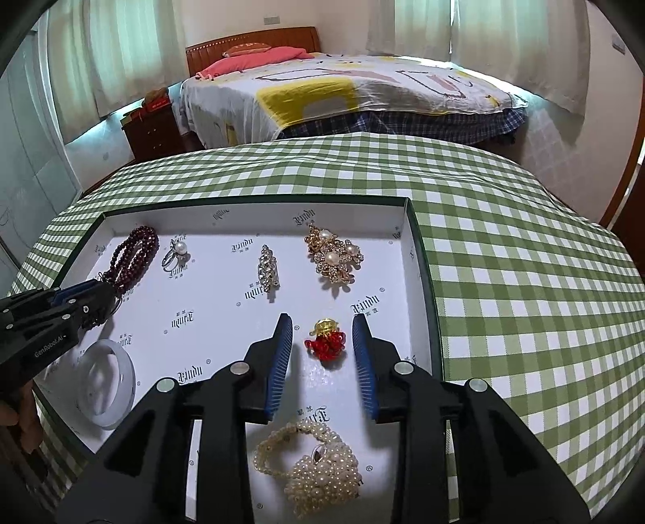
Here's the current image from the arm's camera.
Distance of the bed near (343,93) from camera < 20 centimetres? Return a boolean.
false
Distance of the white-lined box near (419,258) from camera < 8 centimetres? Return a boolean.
false
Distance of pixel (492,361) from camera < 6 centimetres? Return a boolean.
false
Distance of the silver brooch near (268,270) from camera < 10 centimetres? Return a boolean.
false
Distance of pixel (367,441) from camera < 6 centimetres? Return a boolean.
false
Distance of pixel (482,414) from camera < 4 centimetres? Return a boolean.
false
